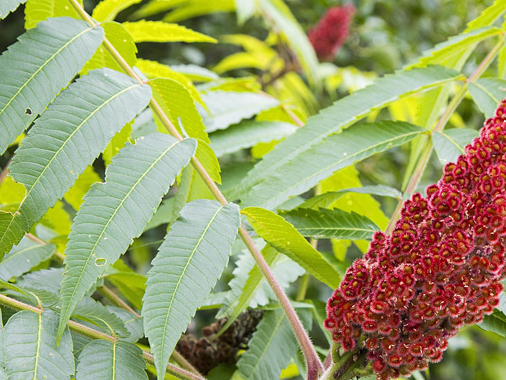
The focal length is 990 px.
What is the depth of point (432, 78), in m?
0.486
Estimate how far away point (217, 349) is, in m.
0.525
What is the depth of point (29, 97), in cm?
40.0
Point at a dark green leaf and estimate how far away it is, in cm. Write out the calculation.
Pixel: (119, 210)
Edges: (61, 324), (169, 136)
Apparent span = √((169 - 61)² + (324 - 136)²) = 217 px
Real span ≈ 8.4 cm
Depth = focal length × real span / apparent span = 990 × 8.4 / 217 = 38.3 cm
